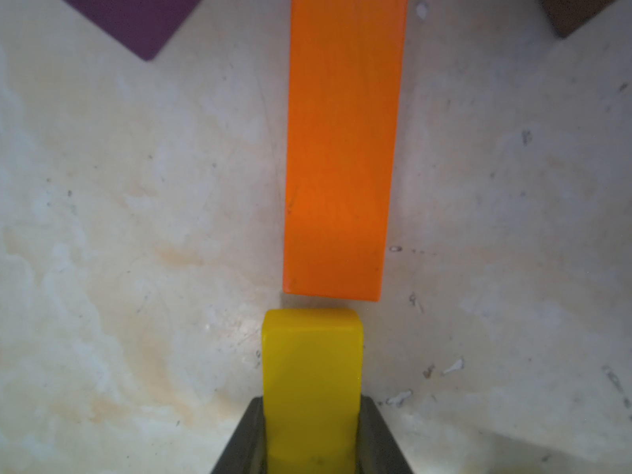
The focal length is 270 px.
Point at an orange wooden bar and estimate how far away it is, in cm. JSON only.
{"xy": [347, 35], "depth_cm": 6.7}
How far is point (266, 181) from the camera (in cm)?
8.8
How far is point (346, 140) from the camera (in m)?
0.071
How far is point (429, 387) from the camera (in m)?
0.093
